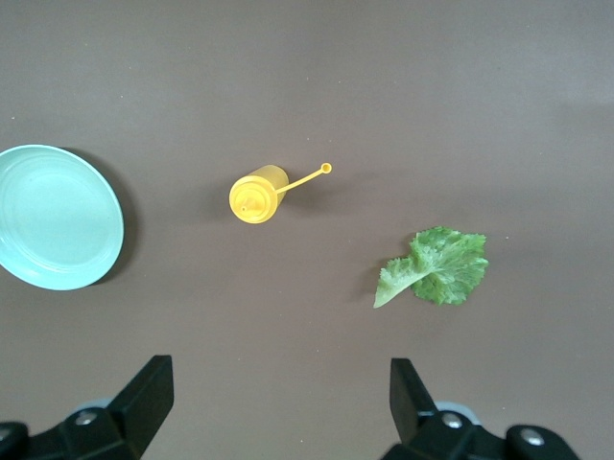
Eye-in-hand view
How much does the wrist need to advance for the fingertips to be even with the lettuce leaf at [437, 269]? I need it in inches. 13.1
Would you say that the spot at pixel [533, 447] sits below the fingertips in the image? yes
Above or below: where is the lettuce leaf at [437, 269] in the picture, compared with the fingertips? above
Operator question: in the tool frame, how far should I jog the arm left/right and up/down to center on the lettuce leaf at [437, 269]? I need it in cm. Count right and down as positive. [18.7, 3.1]
